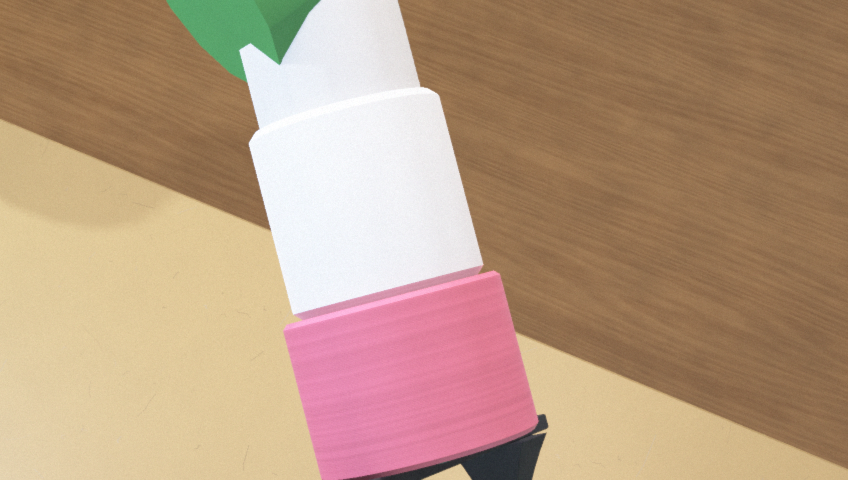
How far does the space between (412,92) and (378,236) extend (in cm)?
5.5

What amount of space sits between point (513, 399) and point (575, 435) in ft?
1.353

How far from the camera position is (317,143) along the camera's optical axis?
569mm

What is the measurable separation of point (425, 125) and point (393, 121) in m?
0.014

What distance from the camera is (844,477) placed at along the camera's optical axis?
0.973 metres

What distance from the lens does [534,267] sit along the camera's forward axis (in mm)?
1726

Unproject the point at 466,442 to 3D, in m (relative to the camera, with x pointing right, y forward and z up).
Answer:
(0.015, 0.561, -0.070)

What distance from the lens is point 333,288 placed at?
0.570 m

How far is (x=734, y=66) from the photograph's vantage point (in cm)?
185.6

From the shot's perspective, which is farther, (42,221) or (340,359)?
(42,221)

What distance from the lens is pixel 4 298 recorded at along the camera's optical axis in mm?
1012

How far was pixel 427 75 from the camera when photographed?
183.7 cm

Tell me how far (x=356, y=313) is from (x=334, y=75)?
0.279 ft

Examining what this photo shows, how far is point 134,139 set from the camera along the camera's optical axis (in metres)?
1.786

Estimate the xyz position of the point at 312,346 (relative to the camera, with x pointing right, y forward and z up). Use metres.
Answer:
(-0.039, 0.573, -0.038)

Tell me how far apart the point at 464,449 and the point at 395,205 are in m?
0.088

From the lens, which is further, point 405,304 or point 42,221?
point 42,221

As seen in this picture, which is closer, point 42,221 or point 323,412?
point 323,412

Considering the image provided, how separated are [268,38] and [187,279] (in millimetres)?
471

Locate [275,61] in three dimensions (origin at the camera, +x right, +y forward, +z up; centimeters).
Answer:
(-5.3, 57.9, 6.4)

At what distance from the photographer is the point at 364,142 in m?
0.568
